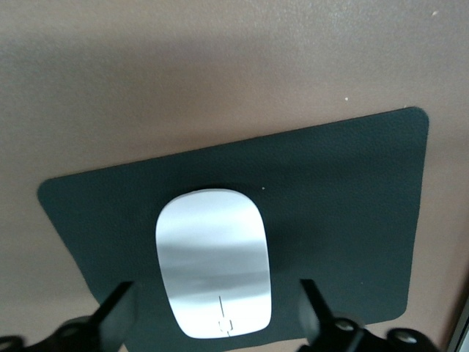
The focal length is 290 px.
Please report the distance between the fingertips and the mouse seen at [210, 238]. About 1.4 in from the mouse seen at [210, 238].
